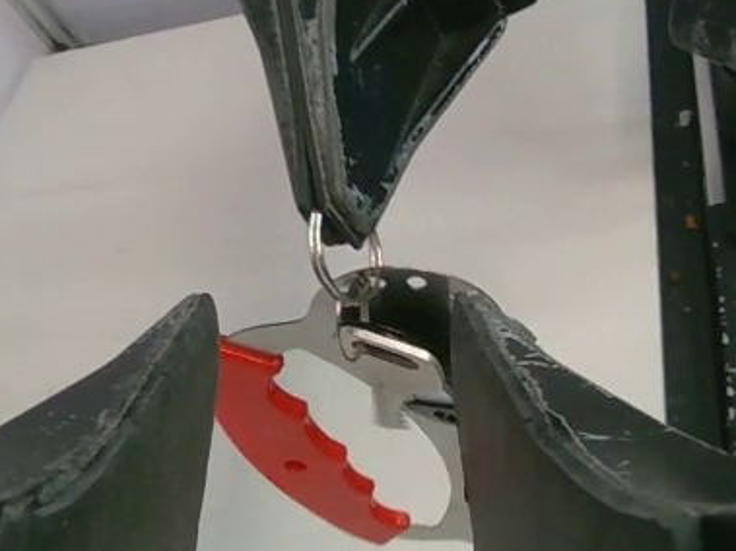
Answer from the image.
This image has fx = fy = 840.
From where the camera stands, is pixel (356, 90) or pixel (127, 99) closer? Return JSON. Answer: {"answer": "pixel (356, 90)"}
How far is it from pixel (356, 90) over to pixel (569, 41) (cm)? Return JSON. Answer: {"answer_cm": 55.9}
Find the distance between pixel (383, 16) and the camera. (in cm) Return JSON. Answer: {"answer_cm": 18.5}
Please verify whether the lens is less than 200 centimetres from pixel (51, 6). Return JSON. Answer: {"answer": true}
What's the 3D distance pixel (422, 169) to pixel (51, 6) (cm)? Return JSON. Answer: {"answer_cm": 58.8}
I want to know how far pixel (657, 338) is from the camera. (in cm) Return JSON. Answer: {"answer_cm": 51.9}
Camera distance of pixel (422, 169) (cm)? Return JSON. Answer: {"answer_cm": 66.4}
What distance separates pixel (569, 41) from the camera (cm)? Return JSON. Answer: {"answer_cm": 68.2}
